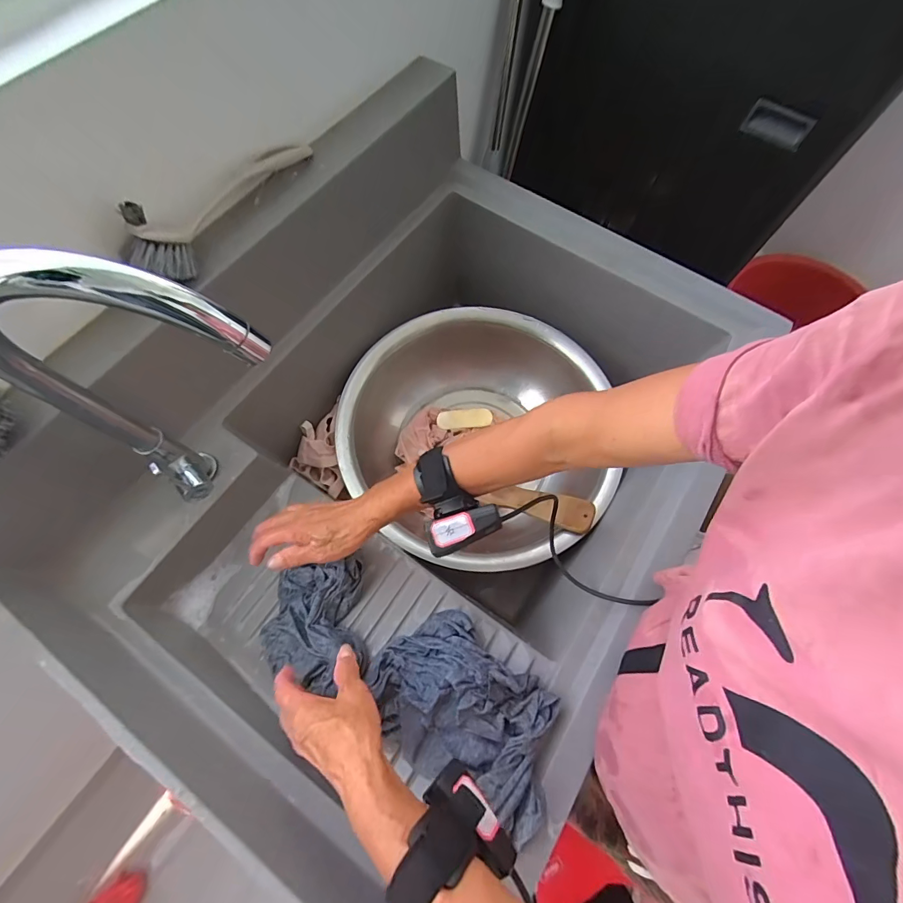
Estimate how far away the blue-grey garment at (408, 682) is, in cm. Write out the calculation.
Edges: (277, 578), (536, 765)
True size ≈ 32.0 cm
Apparent size = √((536 - 277)² + (765 - 578)²) = 319 px
Focal length ≈ 420 px
Distance = focal length · true size / apparent size = 420 · 32.0 / 319 = 42.1 cm
